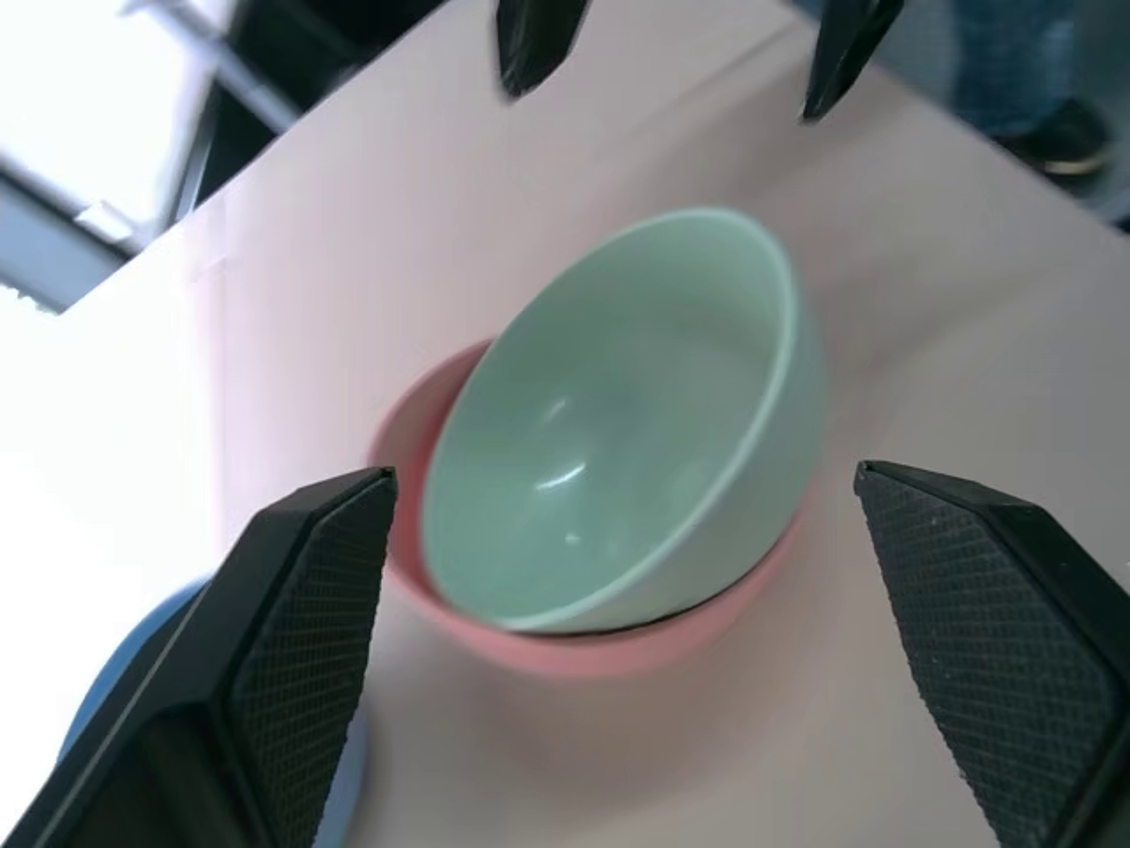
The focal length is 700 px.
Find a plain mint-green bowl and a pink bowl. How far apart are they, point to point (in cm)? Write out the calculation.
Plain mint-green bowl: at (629, 446), depth ~ 24.0 cm
Pink bowl: at (410, 431), depth ~ 24.1 cm
Gap in the image plane ~ 7.6 cm
Depth gap = 24.1 - 24.0 = 0.1 cm
Distance = sqrt(gap in the image plane**2 + depth gap**2) = sqrt(7.6**2 + 0.1**2) = 7.6 cm
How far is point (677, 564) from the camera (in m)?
0.15
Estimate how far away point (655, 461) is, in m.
0.23
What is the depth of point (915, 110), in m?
0.27
